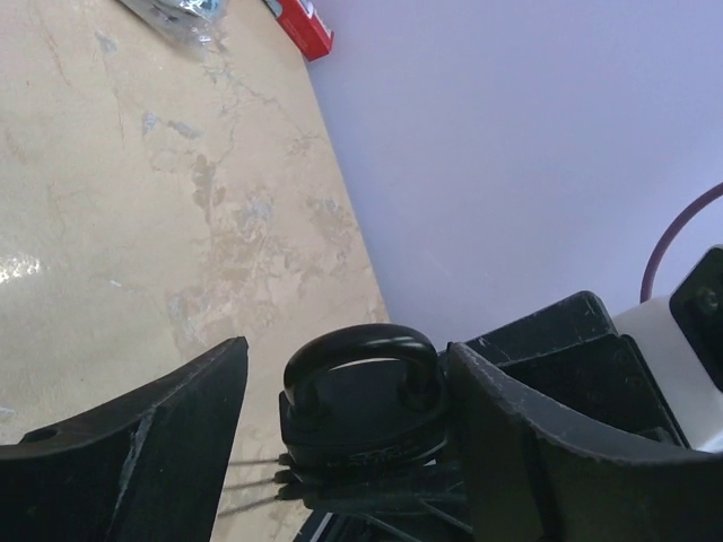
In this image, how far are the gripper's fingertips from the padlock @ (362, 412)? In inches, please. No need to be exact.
1 inch.
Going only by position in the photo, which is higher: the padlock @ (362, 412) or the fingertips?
The fingertips are higher in the photo.
